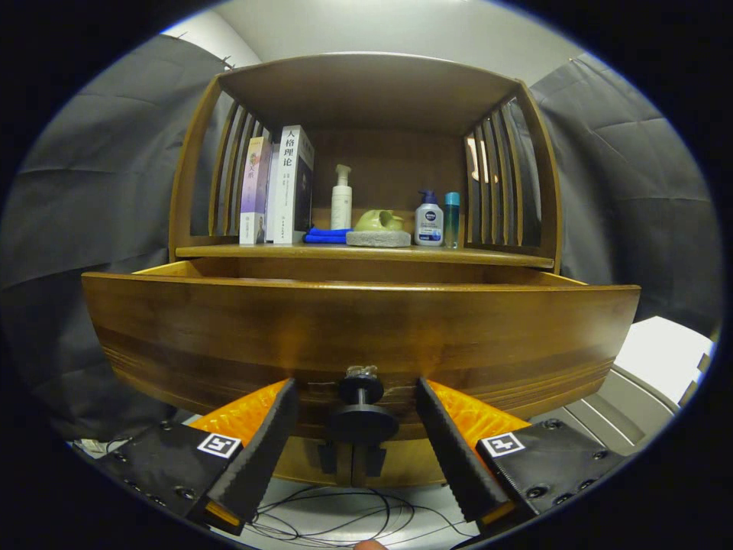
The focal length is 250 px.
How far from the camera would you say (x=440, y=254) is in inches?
11.07

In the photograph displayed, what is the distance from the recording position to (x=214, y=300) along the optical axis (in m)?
0.130

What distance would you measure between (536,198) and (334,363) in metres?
0.426

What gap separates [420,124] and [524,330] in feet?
2.088

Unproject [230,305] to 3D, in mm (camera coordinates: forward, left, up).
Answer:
(130, 80, -20)

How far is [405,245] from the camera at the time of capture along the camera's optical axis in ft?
1.234

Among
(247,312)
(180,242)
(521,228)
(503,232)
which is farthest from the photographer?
(503,232)

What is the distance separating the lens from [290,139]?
395 mm

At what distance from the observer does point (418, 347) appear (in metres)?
0.137

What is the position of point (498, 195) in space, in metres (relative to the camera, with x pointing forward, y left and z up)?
(0.444, -0.274, 0.192)

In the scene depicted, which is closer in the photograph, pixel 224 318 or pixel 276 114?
pixel 224 318

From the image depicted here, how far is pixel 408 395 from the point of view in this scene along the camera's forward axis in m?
0.143

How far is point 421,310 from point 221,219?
443mm

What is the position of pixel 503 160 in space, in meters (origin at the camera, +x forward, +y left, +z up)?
(0.394, -0.272, 0.266)

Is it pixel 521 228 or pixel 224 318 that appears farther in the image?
pixel 521 228

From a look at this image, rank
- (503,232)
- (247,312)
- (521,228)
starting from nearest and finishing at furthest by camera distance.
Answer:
(247,312) → (521,228) → (503,232)

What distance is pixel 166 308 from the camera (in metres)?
0.130

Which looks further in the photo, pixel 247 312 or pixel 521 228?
pixel 521 228

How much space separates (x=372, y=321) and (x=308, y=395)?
0.239 ft

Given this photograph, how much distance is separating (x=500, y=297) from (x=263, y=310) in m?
0.137

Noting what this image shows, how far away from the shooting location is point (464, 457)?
6.0 cm

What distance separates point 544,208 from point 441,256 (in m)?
0.192

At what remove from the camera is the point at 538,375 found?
145 mm
